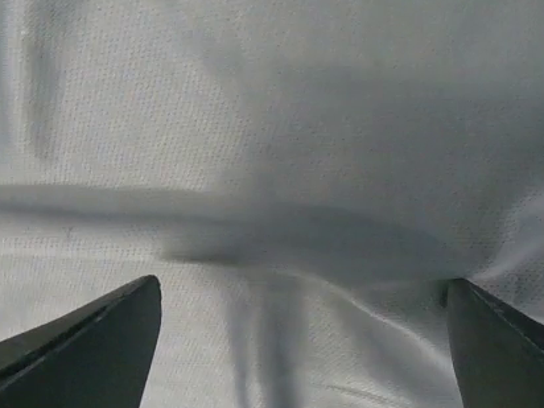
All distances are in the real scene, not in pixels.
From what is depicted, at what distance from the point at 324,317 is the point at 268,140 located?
60 mm

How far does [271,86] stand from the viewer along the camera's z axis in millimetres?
135

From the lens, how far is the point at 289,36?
128mm

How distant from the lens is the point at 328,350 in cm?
17.0

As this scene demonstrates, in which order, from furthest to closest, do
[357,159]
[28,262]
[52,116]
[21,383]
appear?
[28,262]
[52,116]
[357,159]
[21,383]

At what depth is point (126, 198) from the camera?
165 mm

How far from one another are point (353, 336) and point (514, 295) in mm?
51

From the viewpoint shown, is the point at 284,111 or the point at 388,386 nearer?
the point at 284,111

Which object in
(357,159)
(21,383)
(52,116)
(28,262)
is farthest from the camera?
(28,262)

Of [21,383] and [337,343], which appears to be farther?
[337,343]

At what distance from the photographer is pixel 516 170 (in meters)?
0.127

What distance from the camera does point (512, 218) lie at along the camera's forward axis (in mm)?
132

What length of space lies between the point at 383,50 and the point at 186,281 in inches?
3.81

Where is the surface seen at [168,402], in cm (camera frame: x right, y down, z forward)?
(-4.0, 7.8, 20.4)

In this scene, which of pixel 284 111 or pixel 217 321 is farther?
pixel 217 321

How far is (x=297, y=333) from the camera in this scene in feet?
0.559

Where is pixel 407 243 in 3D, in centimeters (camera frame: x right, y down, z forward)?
(3.8, 1.1, 14.4)

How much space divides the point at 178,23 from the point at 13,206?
0.089m

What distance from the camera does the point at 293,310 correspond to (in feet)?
0.547

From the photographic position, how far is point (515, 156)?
0.125 metres

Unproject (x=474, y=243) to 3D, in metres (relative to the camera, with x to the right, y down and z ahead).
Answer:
(0.056, 0.011, 0.139)

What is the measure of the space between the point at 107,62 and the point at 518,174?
112 millimetres

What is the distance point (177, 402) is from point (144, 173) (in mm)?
97
